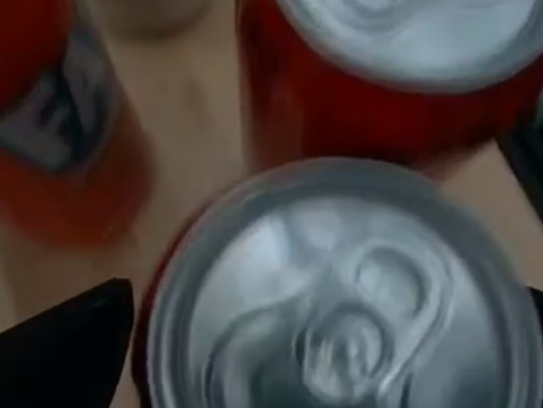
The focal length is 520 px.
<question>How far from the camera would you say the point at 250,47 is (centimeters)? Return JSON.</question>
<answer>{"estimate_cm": 10.4}</answer>
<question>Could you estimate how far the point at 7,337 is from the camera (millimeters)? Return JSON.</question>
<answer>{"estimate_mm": 76}</answer>
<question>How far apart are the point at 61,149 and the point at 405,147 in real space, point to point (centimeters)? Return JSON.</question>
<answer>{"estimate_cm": 8.2}</answer>
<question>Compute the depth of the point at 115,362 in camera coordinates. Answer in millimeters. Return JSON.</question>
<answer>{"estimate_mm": 96}</answer>
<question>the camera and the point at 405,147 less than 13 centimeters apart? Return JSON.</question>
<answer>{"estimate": true}</answer>
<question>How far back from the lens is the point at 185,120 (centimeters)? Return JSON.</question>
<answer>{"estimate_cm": 21.6}</answer>
